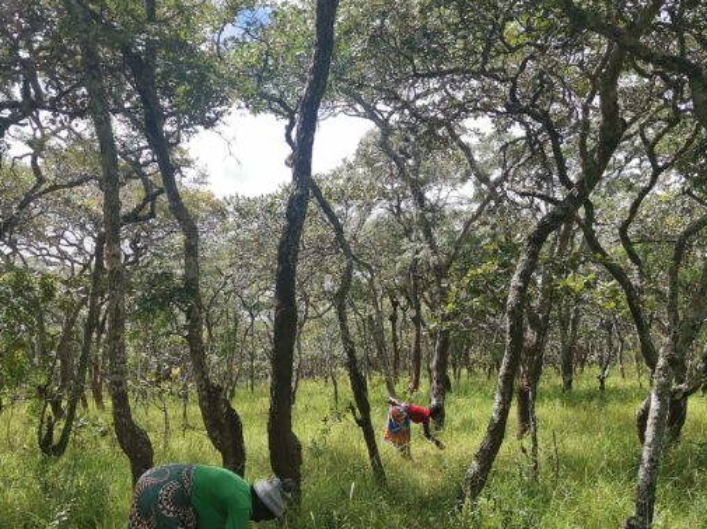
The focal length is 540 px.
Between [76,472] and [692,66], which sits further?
[76,472]

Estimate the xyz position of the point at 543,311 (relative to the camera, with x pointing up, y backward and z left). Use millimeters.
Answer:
(-757, -8537, -2990)

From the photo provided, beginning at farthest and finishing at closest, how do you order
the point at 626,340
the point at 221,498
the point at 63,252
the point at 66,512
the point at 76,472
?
the point at 626,340 > the point at 63,252 > the point at 76,472 > the point at 66,512 > the point at 221,498

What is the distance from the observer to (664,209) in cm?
1137

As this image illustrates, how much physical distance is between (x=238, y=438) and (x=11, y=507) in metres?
2.73

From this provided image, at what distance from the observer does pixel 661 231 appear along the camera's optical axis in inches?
471

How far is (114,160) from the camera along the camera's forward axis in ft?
19.1

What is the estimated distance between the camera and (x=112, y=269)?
5.62 metres

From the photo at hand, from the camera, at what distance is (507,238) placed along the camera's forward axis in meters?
7.17

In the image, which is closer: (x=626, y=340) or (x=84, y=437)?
(x=84, y=437)

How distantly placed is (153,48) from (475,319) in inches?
230

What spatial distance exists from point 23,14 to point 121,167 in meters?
4.12

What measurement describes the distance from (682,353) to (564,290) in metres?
3.08

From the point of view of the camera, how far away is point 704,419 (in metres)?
10.6

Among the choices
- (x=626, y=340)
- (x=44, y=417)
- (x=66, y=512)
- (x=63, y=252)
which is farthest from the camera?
(x=626, y=340)

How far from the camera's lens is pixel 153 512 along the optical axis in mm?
3666

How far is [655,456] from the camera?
397cm

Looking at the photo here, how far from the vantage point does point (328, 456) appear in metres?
8.40

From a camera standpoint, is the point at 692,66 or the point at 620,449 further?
the point at 620,449

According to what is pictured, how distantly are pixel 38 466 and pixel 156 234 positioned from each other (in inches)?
361

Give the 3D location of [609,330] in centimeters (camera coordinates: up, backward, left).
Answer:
(-240, -1927, -907)

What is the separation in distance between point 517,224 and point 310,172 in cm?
733

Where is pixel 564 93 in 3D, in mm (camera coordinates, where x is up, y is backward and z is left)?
(2808, -9235, -3479)
